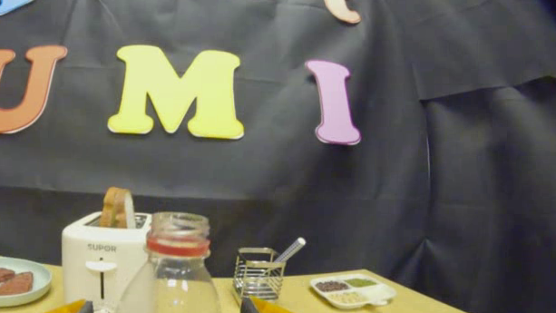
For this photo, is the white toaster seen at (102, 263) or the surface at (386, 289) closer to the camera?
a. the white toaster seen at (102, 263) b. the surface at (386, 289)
a
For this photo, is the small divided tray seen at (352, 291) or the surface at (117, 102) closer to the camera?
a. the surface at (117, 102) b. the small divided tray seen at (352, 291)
b
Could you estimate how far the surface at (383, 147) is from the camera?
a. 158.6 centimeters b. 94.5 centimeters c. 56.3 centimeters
b
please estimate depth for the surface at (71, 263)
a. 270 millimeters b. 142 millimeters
a
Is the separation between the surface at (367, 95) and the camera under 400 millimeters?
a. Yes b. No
b
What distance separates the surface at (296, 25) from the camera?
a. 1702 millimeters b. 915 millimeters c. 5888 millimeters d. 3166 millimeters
b
